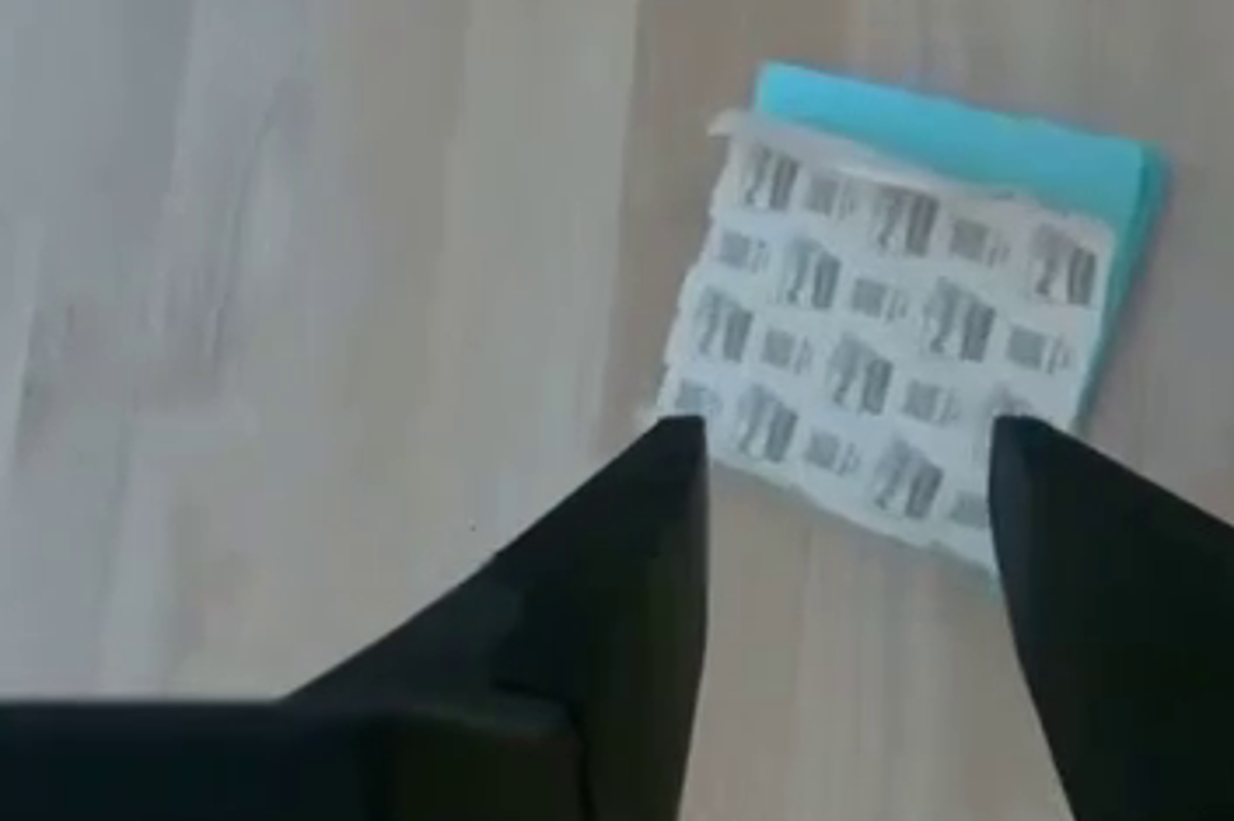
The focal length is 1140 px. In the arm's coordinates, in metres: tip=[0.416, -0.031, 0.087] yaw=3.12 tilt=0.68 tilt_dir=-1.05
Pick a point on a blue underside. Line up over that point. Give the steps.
Blue underside: at (973, 165)
Going straight down, the gripper lands at: (1027, 497)
Offset right in the picture ≈ -0.003 m
Offset up in the picture ≈ 0.055 m
Picture right, in the arm's axes = (cos(yaw), sin(yaw)) = (cos(3.12), sin(3.12)) = (-1.000, 0.022)
Picture up, in the arm's axes = (-sin(yaw), cos(yaw)) = (-0.022, -1.000)
Move = offset right * picture right + offset up * picture up = -0.003 * (-1.000, 0.022) + 0.055 * (-0.022, -1.000) = (0.002, -0.055) m
Goal = tip + move = (0.416, -0.031) + (0.002, -0.055) = (0.418, -0.086) m
Distance to move = sqrt(0.002^2 + (-0.055)^2) = 0.055 m
Lined up before moving (within 0.02 m)? 0.055 >= 0.02, so no
